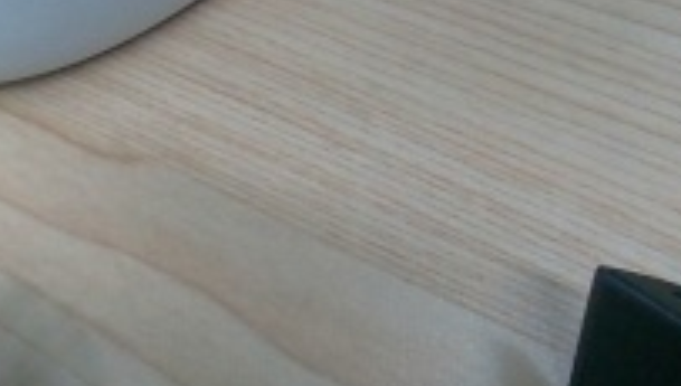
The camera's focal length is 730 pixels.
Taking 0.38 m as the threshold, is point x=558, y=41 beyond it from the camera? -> no
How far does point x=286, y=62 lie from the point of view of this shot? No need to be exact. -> 0.14 m
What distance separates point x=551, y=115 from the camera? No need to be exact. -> 0.14 m
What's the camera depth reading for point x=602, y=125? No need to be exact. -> 0.14 m
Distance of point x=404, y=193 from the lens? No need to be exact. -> 0.13 m
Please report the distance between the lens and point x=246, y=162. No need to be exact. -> 0.13 m
